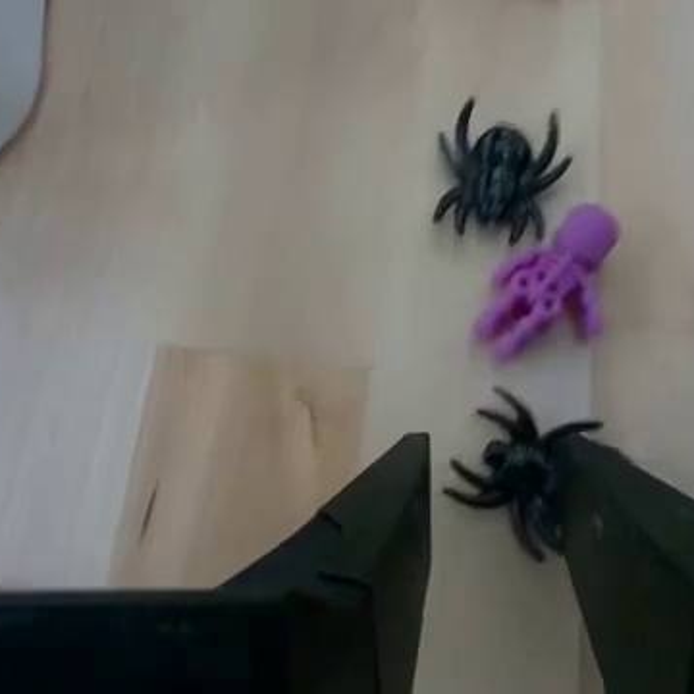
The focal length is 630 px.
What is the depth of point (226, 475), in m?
0.12
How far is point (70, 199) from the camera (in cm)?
13.1
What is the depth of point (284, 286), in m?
0.13
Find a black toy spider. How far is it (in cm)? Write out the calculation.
Position in the image: (504, 176)
Opposite edges: (449, 164), (553, 181)
Size in pixels = √((553 - 449)² + (181 - 164)²) = 105 px
Real size ≈ 2.2 cm
Depth = focal length × real size / size in pixels = 630 × 2.2 / 105 = 13.2 cm
